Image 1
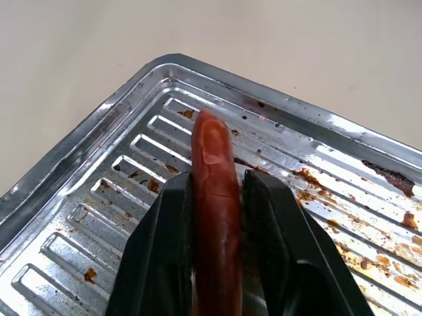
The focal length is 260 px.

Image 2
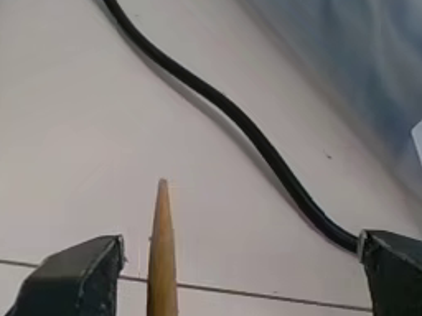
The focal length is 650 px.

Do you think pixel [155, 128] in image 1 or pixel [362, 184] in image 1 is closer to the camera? pixel [362, 184] in image 1
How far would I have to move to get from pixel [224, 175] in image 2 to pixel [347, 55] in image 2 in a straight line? 9.5 centimetres
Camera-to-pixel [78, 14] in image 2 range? 35.1 centimetres
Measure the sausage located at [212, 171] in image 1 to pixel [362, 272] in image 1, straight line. 6.6 centimetres
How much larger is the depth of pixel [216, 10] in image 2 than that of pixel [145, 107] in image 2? 7.2 centimetres
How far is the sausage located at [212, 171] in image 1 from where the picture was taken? 9.2 centimetres
